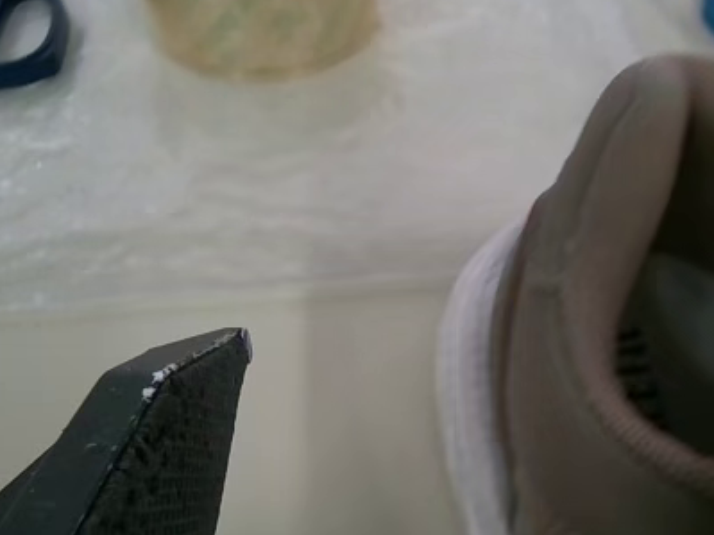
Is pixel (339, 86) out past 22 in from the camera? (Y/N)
N
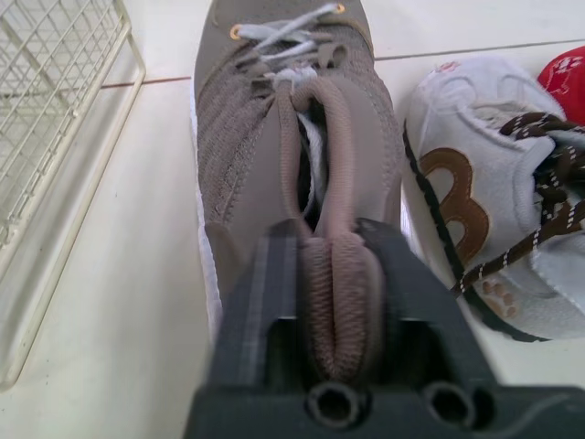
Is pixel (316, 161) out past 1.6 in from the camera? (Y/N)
Y
